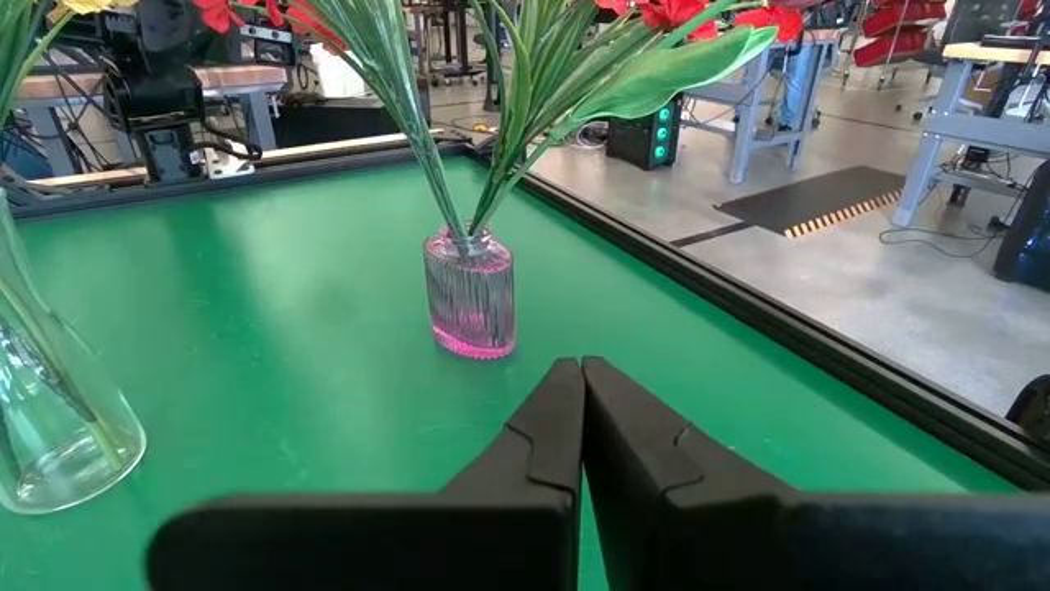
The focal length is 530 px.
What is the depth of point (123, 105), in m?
0.554
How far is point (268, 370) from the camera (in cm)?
33.8
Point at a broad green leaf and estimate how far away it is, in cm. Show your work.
Position in the image: (658, 73)
Edge pixels: (561, 125), (752, 30)
Apparent size = sqrt((752 - 561)**2 + (125 - 30)**2) = 213 px
True size ~ 9.4 cm
Distance from the camera = focal length * true size / apparent size = 530 * 9.4 / 213 = 23.4 cm
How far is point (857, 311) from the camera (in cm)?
192.8
